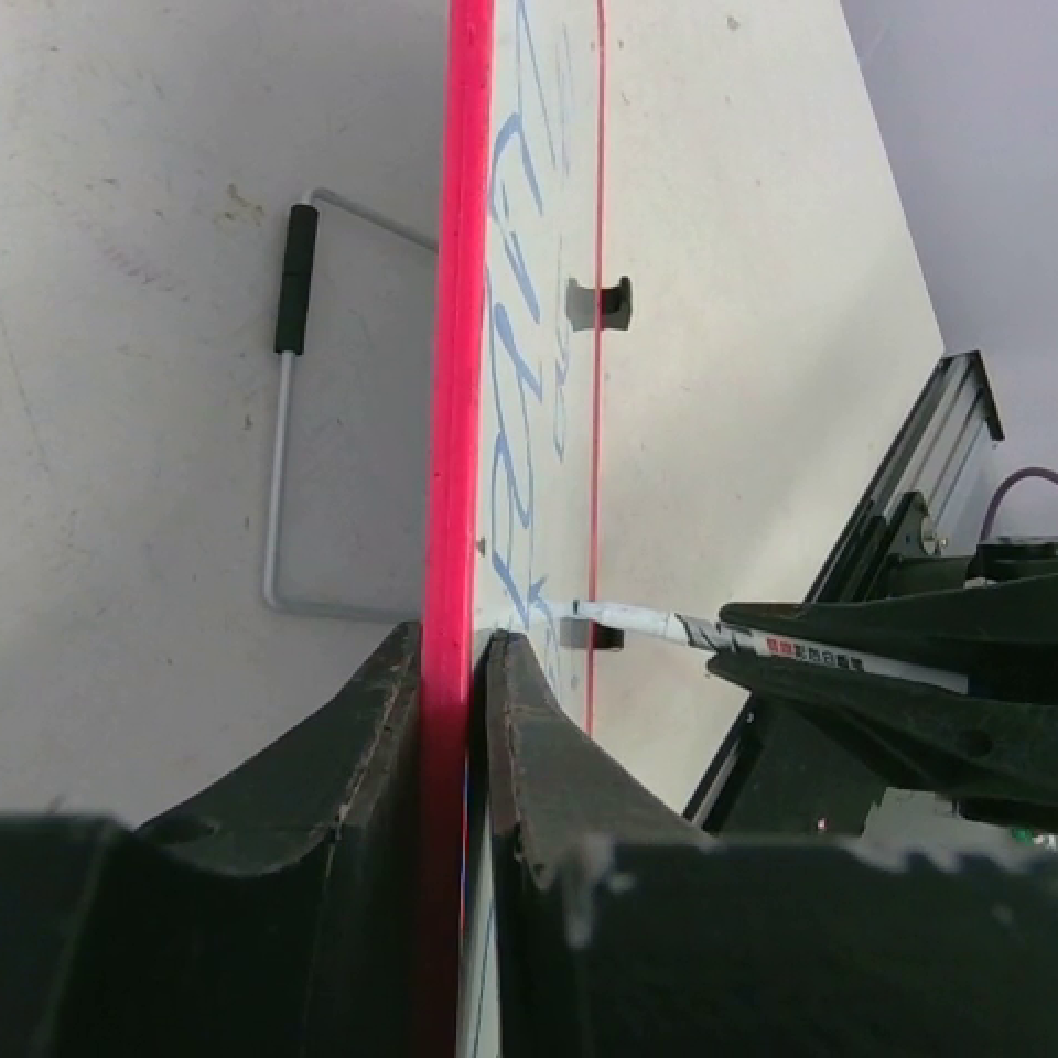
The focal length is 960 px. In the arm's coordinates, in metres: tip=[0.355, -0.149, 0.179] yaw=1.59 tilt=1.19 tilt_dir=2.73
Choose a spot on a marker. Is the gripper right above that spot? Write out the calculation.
Marker: pixel (699, 633)
Spot straight below the gripper: (41, 647)
Error right in the image ≈ 0.162 m
Error up in the image ≈ 0.006 m
Image right, in the arm's axes = (cos(yaw), sin(yaw)) = (cos(1.59), sin(1.59)) = (-0.019, 1.000)
Image up, in the arm's axes = (-sin(yaw), cos(yaw)) = (-1.000, -0.019)
Move = error right * image right + error up * image up = 0.162 * (-0.019, 1.000) + 0.006 * (-1.000, -0.019) = (-0.009, 0.162) m
Goal = tip + move = (0.355, -0.149) + (-0.009, 0.162) = (0.346, 0.013) m
Distance to move = sqrt((-0.009)^2 + 0.162^2) = 0.162 m
Lined up (within 0.02 m)? 0.162 >= 0.02, so no
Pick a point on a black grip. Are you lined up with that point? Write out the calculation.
Black grip: pixel (305, 219)
Spot straight below the gripper: (41, 647)
Error right in the image ≈ 0.081 m
Error up in the image ≈ 0.153 m
Image right, in the arm's axes = (cos(yaw), sin(yaw)) = (cos(1.59), sin(1.59)) = (-0.019, 1.000)
Image up, in the arm's axes = (-sin(yaw), cos(yaw)) = (-1.000, -0.019)
Move = error right * image right + error up * image up = 0.081 * (-0.019, 1.000) + 0.153 * (-1.000, -0.019) = (-0.155, 0.078) m
Goal = tip + move = (0.355, -0.149) + (-0.155, 0.078) = (0.200, -0.071) m
Distance to move = sqrt((-0.155)^2 + 0.078^2) = 0.174 m
Lined up (within 0.02 m)? 0.174 >= 0.02, so no
